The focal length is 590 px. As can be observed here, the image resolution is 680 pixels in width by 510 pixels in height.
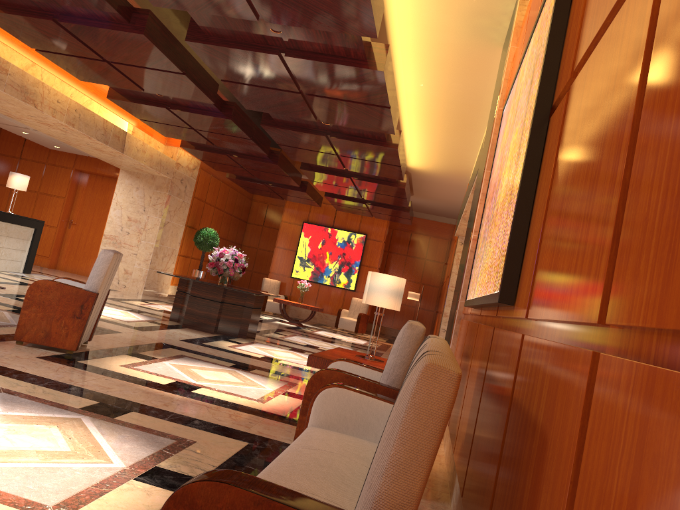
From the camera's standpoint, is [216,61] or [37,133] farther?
[37,133]

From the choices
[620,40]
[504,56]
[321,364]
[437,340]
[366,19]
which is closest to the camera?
[620,40]

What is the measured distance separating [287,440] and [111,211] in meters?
11.1

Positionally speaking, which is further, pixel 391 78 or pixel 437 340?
pixel 391 78

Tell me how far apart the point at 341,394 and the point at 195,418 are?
4.99 ft

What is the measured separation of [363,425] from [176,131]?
9.04 m

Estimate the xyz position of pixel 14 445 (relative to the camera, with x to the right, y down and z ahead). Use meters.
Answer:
(-1.55, 1.02, 2.80)

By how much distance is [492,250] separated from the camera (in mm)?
2848

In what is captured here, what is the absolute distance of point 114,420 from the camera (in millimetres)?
3537

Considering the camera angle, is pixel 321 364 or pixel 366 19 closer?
pixel 321 364

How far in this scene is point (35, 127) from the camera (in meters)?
10.6

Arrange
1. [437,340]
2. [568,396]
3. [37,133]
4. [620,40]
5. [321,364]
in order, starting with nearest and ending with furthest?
[568,396] < [620,40] < [437,340] < [321,364] < [37,133]

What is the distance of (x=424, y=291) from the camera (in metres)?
19.2

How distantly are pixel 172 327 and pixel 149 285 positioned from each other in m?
5.30

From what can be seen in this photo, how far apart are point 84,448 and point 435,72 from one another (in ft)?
21.1

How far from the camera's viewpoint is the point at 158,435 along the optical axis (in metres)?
3.43

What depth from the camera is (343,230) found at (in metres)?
17.6

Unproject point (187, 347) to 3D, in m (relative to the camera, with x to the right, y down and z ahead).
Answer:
(-1.83, 1.39, 7.05)

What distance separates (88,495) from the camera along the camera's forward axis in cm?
244

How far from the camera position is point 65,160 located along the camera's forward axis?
1550 cm

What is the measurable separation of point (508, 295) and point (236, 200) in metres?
17.3

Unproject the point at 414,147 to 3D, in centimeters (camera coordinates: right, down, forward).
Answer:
(149, -169, 1185)

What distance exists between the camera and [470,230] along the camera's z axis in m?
5.56
